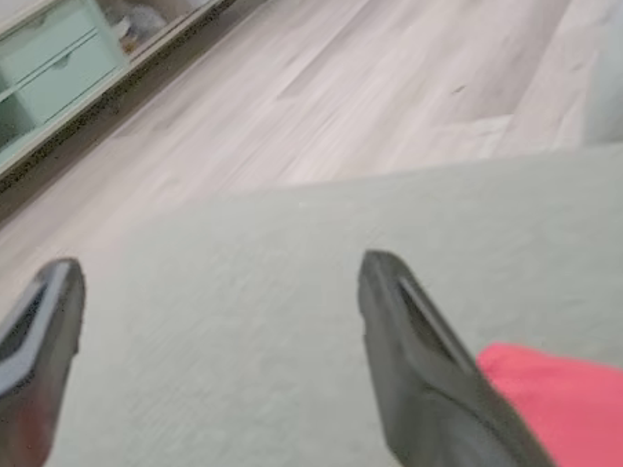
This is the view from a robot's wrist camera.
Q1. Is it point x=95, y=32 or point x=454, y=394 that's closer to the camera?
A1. point x=454, y=394

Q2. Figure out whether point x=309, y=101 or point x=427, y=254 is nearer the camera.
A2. point x=427, y=254

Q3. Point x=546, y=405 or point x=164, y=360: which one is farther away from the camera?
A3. point x=164, y=360

